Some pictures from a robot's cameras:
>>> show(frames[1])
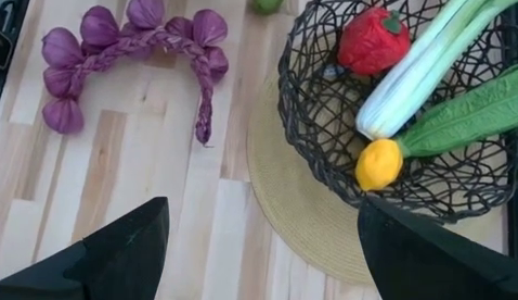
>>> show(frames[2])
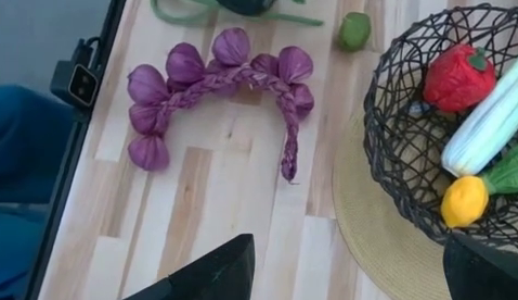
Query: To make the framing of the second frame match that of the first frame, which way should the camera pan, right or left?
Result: Right
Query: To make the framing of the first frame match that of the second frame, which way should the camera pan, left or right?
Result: Left
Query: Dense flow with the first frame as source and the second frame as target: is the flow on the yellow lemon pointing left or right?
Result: Right
